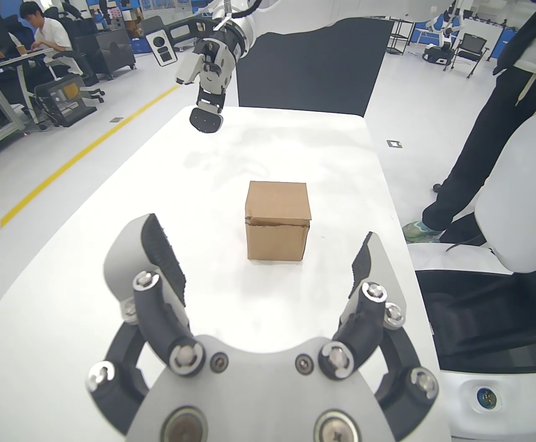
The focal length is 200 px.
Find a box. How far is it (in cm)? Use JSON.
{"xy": [278, 212], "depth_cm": 23.9}
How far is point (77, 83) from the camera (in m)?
2.21
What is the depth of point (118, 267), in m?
0.08
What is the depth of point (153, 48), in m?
0.30
